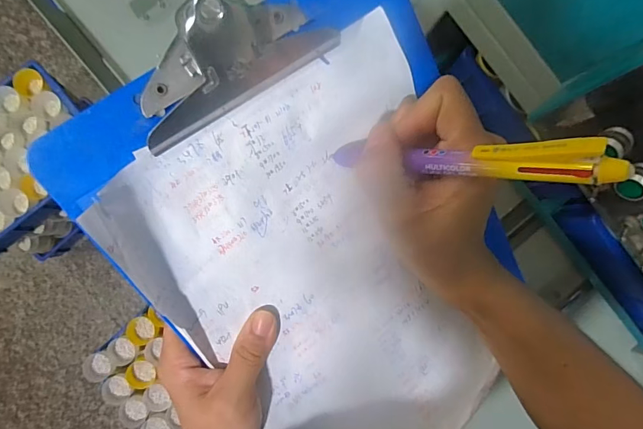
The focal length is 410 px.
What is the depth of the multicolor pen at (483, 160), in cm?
18.9
